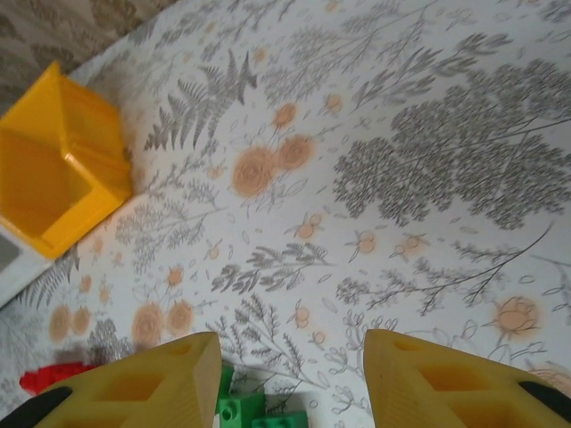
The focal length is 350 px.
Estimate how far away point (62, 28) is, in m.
0.47
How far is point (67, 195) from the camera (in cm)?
43.2
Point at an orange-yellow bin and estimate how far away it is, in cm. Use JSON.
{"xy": [74, 152], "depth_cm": 32.8}
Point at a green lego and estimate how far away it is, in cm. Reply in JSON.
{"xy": [238, 409], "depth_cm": 22.0}
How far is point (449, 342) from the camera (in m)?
0.20
